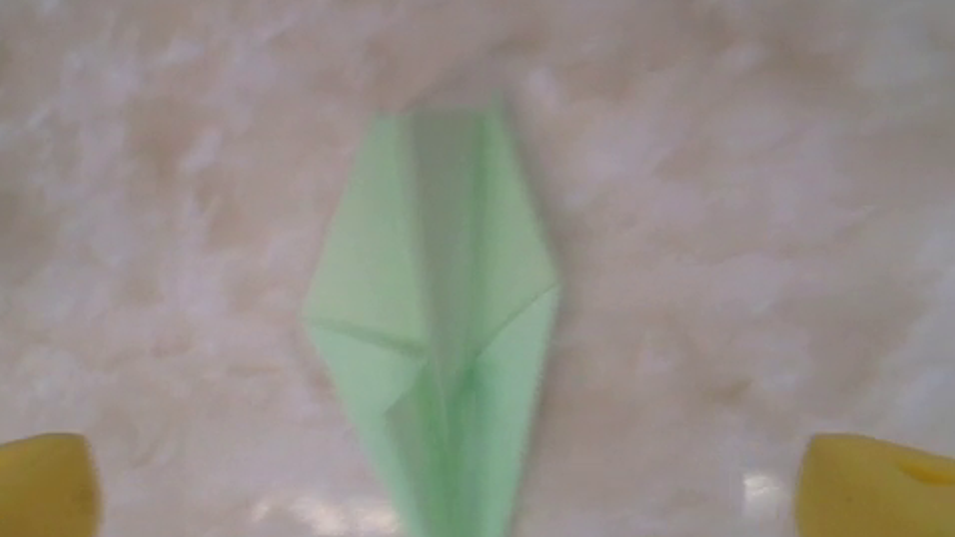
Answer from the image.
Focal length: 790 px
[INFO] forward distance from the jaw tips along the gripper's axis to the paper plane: 174 millimeters
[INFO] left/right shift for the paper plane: Left by 2 millimeters
